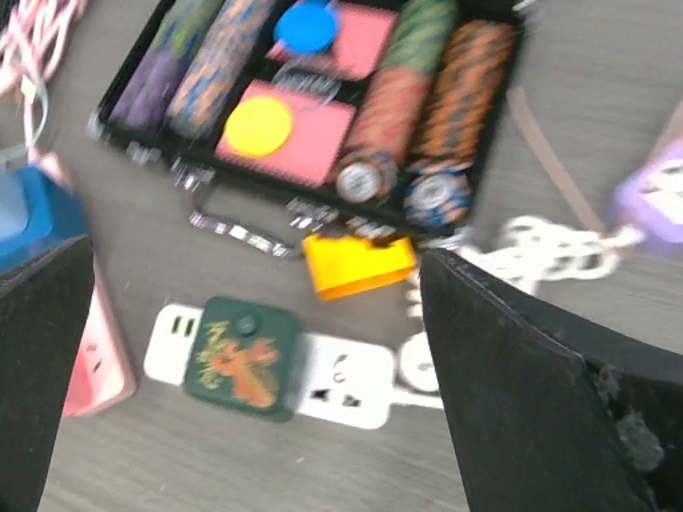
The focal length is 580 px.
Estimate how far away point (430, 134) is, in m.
0.398
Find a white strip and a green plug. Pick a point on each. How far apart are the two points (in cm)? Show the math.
White strip: pixel (339, 382), depth ≈ 35.2 cm
Green plug: pixel (244, 356), depth ≈ 30.8 cm
Gap in the image plane ≈ 6.3 cm
Depth gap = 35.2 - 30.8 = 4.4 cm
Straight-line distance = sqrt(gap in the image plane^2 + depth gap^2) = sqrt(6.3^2 + 4.4^2) = 7.7 cm
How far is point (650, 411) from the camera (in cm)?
6.1
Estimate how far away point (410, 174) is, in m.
0.408
